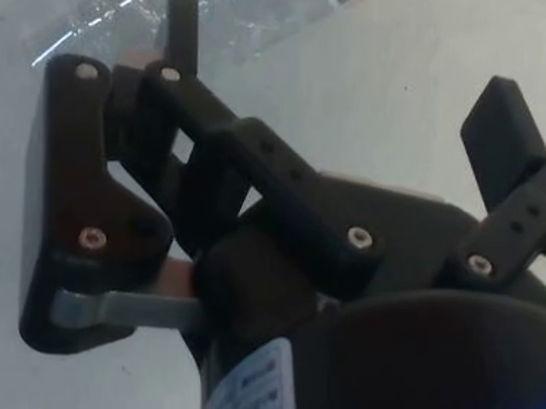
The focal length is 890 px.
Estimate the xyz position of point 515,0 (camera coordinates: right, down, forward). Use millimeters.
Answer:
(101, -85, 377)

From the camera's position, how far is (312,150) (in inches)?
16.90

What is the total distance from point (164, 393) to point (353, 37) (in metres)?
0.28

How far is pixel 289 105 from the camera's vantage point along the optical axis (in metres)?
0.41

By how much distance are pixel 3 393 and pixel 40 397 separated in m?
0.02

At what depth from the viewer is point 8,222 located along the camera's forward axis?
1.491ft

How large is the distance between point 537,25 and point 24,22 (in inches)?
8.55

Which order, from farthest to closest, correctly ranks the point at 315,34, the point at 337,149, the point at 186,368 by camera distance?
the point at 186,368
the point at 337,149
the point at 315,34

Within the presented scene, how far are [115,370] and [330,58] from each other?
257 mm

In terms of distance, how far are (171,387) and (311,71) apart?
0.833ft

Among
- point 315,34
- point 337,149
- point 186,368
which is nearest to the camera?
point 315,34

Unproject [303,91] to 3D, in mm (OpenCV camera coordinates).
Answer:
(14, -51, 405)

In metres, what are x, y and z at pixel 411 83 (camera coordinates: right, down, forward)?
(0.062, -0.055, 0.404)

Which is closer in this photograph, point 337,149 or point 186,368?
point 337,149

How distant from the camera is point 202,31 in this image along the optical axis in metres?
0.38

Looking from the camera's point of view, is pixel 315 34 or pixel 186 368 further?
pixel 186 368

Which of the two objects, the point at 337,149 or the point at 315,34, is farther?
the point at 337,149

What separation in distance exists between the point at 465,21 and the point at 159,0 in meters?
0.13

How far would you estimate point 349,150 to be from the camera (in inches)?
16.96

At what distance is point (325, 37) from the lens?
1.264 ft

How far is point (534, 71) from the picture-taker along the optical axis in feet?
1.32

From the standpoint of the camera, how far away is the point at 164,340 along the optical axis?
52.8 centimetres

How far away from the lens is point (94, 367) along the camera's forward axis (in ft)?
1.79
